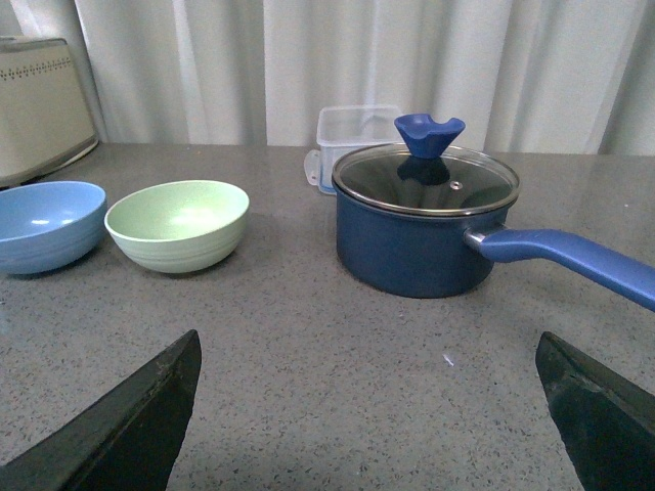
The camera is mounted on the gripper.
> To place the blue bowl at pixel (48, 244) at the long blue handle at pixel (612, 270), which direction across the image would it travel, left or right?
right
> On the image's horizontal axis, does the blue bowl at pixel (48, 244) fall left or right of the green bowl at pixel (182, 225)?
left
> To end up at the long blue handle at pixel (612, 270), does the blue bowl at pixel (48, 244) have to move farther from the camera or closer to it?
closer
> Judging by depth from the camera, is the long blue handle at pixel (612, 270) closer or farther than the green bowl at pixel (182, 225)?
closer
